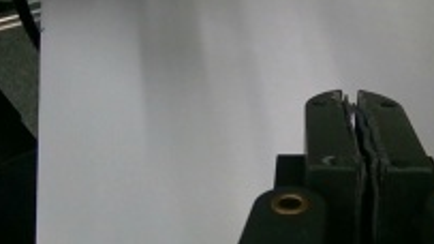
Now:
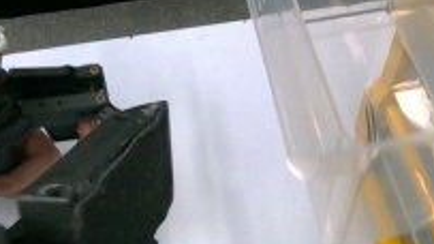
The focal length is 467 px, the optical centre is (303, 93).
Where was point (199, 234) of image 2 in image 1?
out of view
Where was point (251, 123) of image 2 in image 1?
out of view
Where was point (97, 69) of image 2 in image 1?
out of view
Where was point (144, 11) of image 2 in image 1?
out of view
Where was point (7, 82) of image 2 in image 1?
out of view
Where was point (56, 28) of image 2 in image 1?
out of view
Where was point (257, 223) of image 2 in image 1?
out of view
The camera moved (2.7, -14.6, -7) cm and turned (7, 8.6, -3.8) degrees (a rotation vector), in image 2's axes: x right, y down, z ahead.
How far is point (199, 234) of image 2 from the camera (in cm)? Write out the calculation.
Same point in image 1: out of view, so can't triangulate
Depth: about 38.5 cm
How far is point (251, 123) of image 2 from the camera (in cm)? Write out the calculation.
Same point in image 1: out of view, so can't triangulate
Depth: about 45.1 cm
